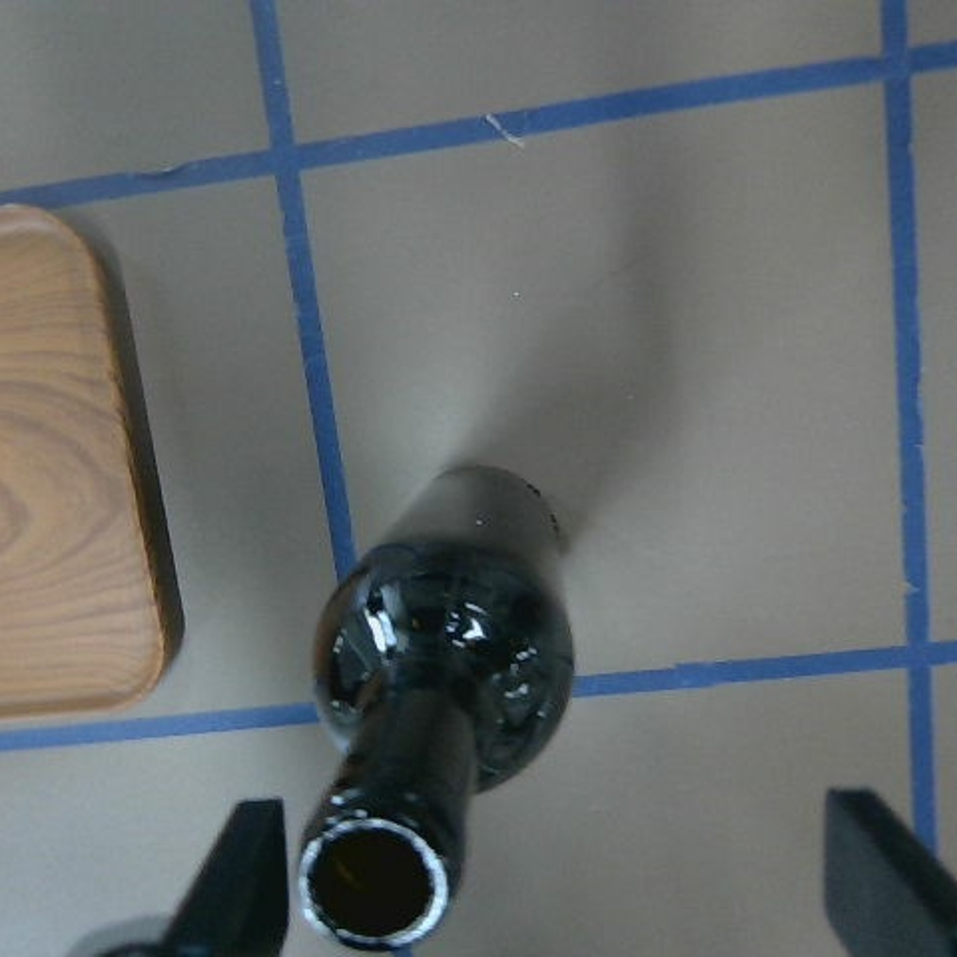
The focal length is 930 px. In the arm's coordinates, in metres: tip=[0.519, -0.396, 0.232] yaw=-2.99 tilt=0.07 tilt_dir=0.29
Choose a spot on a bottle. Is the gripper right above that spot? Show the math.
Bottle: at (443, 666)
Spot straight below the gripper: (549, 656)
Error right in the picture ≈ -0.026 m
Error up in the picture ≈ 0.004 m
Picture right, in the arm's axes = (cos(yaw), sin(yaw)) = (cos(-2.99), sin(-2.99)) = (-0.989, -0.151)
Picture up, in the arm's axes = (-sin(yaw), cos(yaw)) = (0.151, -0.989)
Move = error right × picture right + error up × picture up = -0.026 × (-0.989, -0.151) + 0.004 × (0.151, -0.989) = (0.026, 0.000) m
New position = tip + move = (0.519, -0.396) + (0.026, 0.000) = (0.545, -0.396) m
Distance to move = √(0.026² + 0.000²) = 0.026 m
Lined up (within 0.02 m)? 0.026 ≥ 0.02, so no
